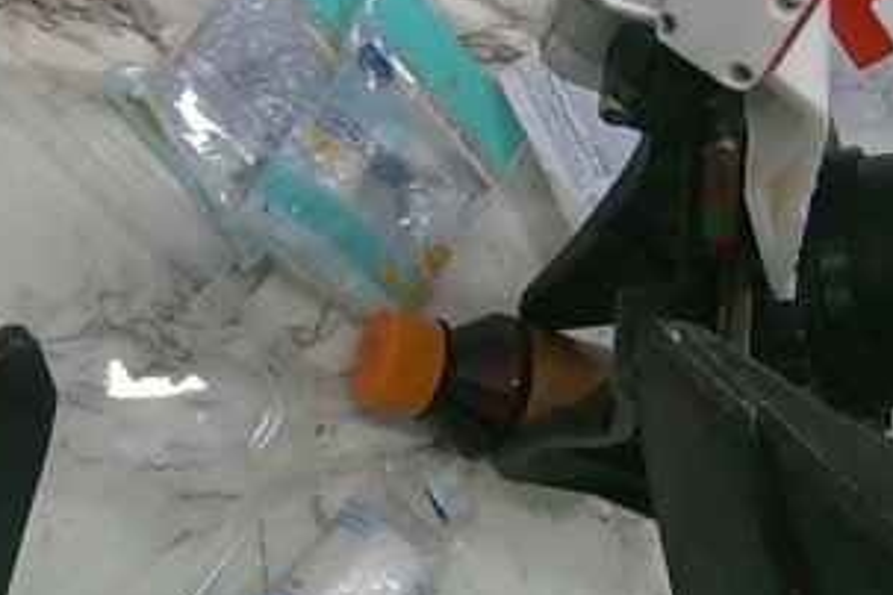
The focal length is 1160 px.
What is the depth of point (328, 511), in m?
0.335
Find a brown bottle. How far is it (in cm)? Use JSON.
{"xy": [481, 378], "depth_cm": 32.1}
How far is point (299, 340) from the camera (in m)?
0.344
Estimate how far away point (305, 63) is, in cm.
34.6
